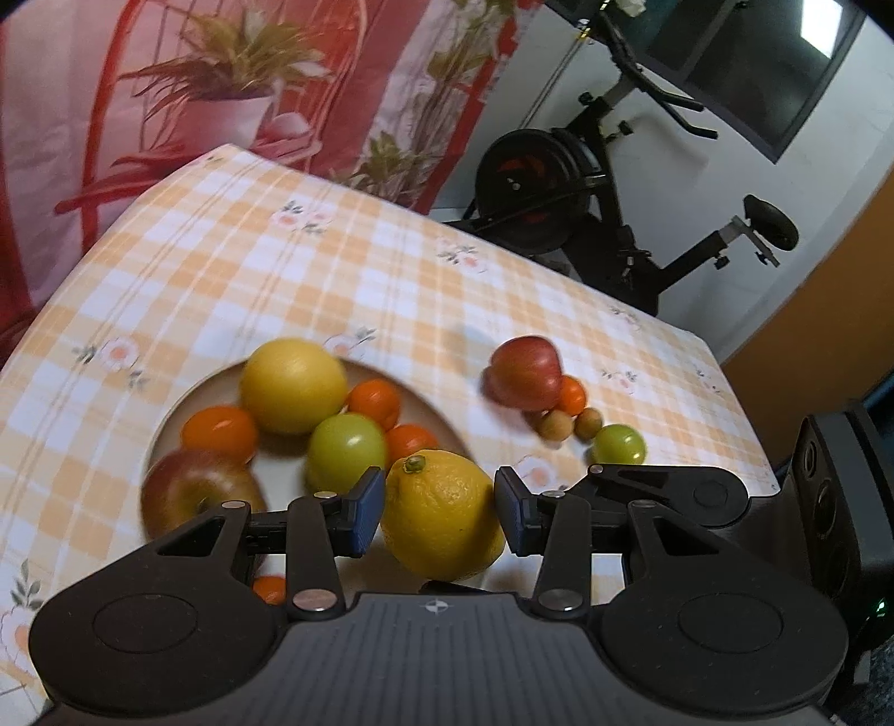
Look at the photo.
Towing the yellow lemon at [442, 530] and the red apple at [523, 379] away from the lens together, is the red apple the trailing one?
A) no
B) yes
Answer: A
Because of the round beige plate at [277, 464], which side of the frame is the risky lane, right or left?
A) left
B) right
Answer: A
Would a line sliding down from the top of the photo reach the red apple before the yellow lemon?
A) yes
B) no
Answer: A
